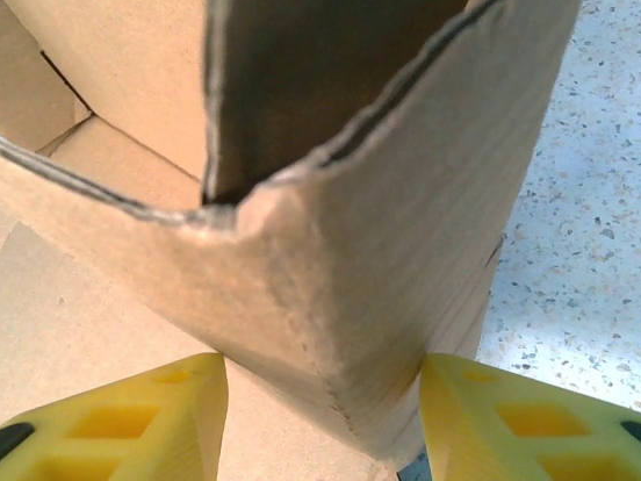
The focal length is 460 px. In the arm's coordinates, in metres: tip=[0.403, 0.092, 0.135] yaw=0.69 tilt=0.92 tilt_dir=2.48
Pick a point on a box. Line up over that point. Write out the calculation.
Box: pixel (372, 249)
Spot straight below the gripper: (321, 375)
Gap right in the picture ≈ 0.020 m
Gap up in the picture ≈ 0.010 m
Picture right, in the arm's axes = (cos(yaw), sin(yaw)) = (cos(0.69), sin(0.69)) = (0.771, 0.637)
Picture up, in the arm's axes = (-sin(yaw), cos(yaw)) = (-0.637, 0.771)
Move = gap right · picture right + gap up · picture up = 0.020 · (0.771, 0.637) + 0.010 · (-0.637, 0.771) = (0.009, 0.020) m
New position = tip + move = (0.403, 0.092) + (0.009, 0.020) = (0.412, 0.112) m
Distance to move = √(0.009² + 0.020²) = 0.022 m
Lined up before moving (within 0.02 m)? 0.022 ≥ 0.02, so no
